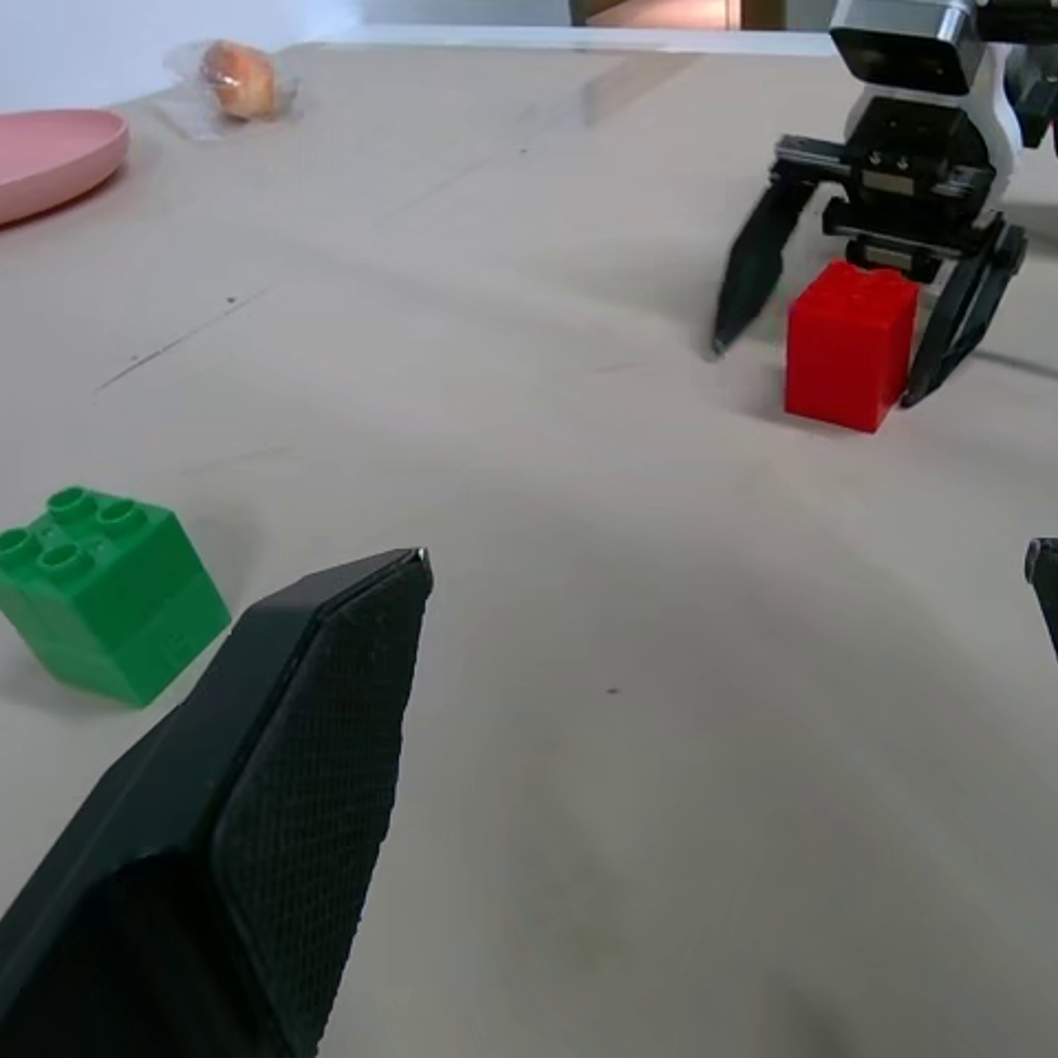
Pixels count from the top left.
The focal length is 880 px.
Q: If a laser pointer's dot moved from the red cube at (849, 344) to the green cube at (84, 594) on a screen displaying this picture, would it travel left or right?
A: left
Q: To keep a tool well away from the green cube at (84, 594), on which side of the red cube at (849, 344) should it wait, right or left in the image?
A: right
Q: A curtain is raised over the photo from its bottom edge. Which of the green cube at (84, 594) or the red cube at (849, 344) gets covered first?
A: the green cube
